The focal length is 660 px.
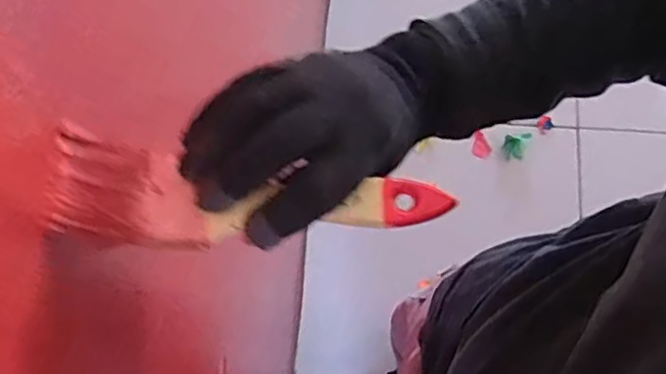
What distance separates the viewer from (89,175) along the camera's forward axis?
31.1cm

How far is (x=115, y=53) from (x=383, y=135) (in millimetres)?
1338

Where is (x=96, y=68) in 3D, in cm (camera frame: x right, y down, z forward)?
(-53.7, -27.0, 150.1)

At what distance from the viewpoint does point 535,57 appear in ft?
1.239

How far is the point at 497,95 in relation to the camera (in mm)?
395

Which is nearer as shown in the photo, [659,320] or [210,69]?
[659,320]

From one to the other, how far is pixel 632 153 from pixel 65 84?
1264 millimetres

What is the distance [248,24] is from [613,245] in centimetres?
131.4

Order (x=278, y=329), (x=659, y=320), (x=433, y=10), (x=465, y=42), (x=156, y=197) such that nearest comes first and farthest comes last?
(x=659, y=320) → (x=156, y=197) → (x=465, y=42) → (x=278, y=329) → (x=433, y=10)

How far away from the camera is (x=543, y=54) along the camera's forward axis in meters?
0.377

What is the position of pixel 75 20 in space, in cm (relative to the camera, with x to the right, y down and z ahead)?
(-56.9, -36.8, 145.9)

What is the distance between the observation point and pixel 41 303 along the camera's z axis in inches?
11.42

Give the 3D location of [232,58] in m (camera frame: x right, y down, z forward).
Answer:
(-0.242, -0.308, 1.583)

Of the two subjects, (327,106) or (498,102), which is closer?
(327,106)

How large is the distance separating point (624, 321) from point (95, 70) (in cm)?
141.8

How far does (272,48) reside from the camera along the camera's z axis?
5.220 ft

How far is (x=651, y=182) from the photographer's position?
1.502m

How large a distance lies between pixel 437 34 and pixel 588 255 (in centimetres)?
16.4

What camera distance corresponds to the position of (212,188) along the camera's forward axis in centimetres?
30.5

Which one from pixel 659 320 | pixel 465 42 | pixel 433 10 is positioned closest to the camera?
pixel 659 320

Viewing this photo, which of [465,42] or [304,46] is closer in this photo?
[465,42]

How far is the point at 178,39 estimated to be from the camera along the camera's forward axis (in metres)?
1.564
